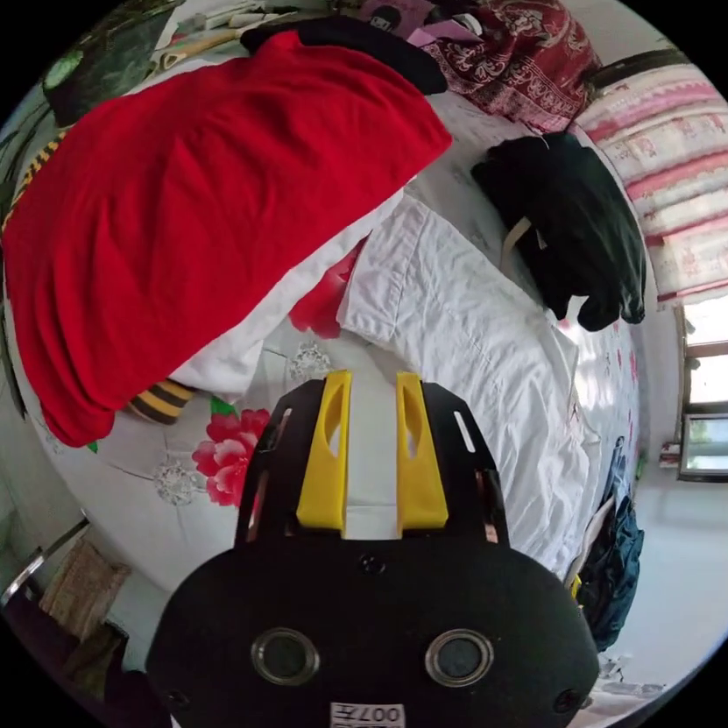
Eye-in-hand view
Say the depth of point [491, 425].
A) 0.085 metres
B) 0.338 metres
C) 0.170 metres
B)
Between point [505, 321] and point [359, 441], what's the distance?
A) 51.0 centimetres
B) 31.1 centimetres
B)
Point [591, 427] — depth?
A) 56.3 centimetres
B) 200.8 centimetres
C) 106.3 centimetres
A)
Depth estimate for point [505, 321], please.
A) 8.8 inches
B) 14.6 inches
B)
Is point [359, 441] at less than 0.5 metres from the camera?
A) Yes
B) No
A)
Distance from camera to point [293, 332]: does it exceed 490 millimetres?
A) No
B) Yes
A)
